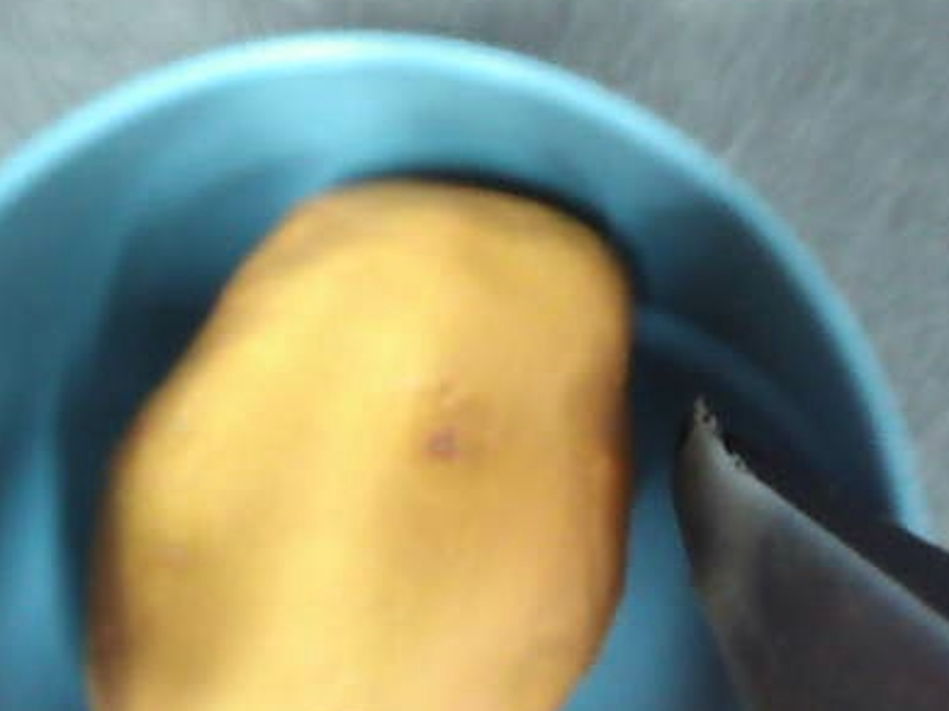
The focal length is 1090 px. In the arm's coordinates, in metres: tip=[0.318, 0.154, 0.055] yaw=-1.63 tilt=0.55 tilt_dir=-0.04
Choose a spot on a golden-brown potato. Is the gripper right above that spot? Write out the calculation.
Golden-brown potato: at (366, 483)
Where the gripper would land: (323, 444)
Gap right in the image ≈ 0.005 m
Gap up in the image ≈ -0.004 m
Image right, in the arm's axes = (cos(yaw), sin(yaw)) = (cos(-1.63), sin(-1.63)) = (-0.059, -0.998)
Image up, in the arm's axes = (-sin(yaw), cos(yaw)) = (0.998, -0.059)
Move = gap right × image right + gap up × image up = 0.005 × (-0.059, -0.998) + (-0.004) × (0.998, -0.059) = (-0.004, -0.005) m
Target = tip + move = (0.318, 0.154) + (-0.004, -0.005) = (0.314, 0.149) m
Length of the move = √((-0.004)² + (-0.005)²) = 0.006 m
Lined up (within 0.02 m)? 0.006 < 0.02, so yes
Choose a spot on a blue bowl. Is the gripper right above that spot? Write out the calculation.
Blue bowl: at (15, 359)
Where the gripper would land: (323, 444)
Gap right in the image ≈ -0.040 m
Gap up in the image ≈ 0.011 m
Image right, in the arm's axes = (cos(yaw), sin(yaw)) = (cos(-1.63), sin(-1.63)) = (-0.059, -0.998)
Image up, in the arm's axes = (-sin(yaw), cos(yaw)) = (0.998, -0.059)
Move = gap right × image right + gap up × image up = -0.040 × (-0.059, -0.998) + 0.011 × (0.998, -0.059) = (0.013, 0.039) m
Target = tip + move = (0.318, 0.154) + (0.013, 0.039) = (0.331, 0.193) m
Length of the move = √(0.013² + 0.039²) = 0.041 m
Lined up (within 0.02 m)? 0.041 ≥ 0.02, so no
